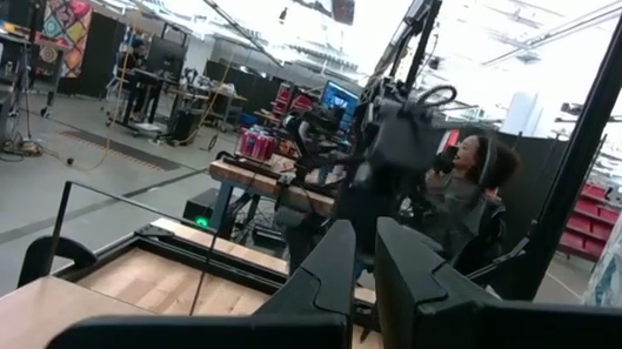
[request] checking depth order, the point at (100, 68) or the point at (422, 263) nearer the camera? Use a full sentence.
[reply] From the camera's viewpoint, the closer of the point at (100, 68) and the point at (422, 263) is the point at (422, 263).
[request] checking depth order, the point at (145, 115) or the point at (82, 153) nearer the camera? Use a full sentence.
[reply] From the camera's viewpoint, the closer of the point at (145, 115) and the point at (82, 153) is the point at (82, 153).
[request] checking depth order, the point at (543, 209) or the point at (269, 25) nearer the camera? Use a full sentence.
[reply] From the camera's viewpoint, the closer of the point at (543, 209) and the point at (269, 25) is the point at (543, 209).
